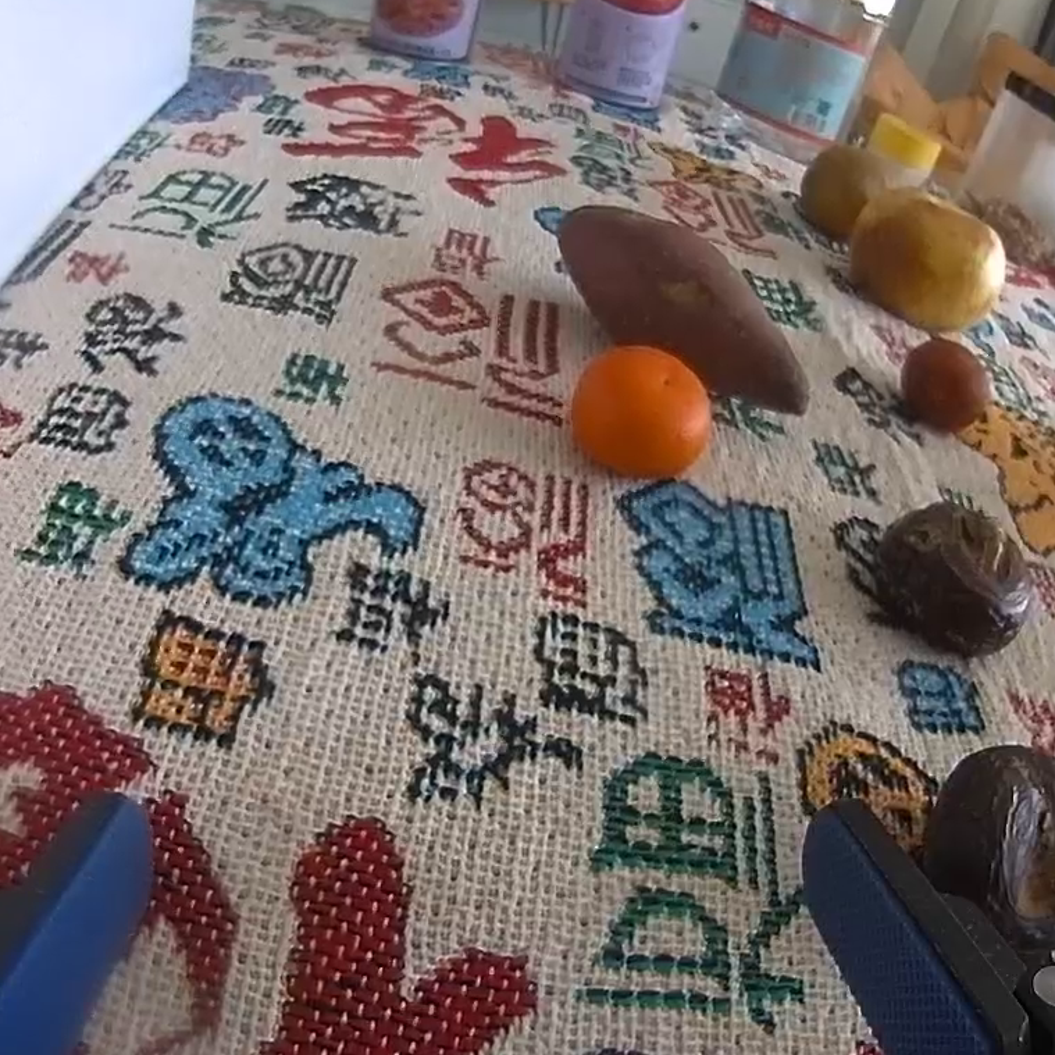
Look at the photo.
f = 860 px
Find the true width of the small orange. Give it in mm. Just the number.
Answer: 32
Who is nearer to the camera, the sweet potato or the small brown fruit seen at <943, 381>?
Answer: sweet potato
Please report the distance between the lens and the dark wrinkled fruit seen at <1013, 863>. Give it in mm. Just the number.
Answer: 112
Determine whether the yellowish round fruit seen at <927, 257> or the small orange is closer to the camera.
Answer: small orange
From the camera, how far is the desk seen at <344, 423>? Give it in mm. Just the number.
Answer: 186
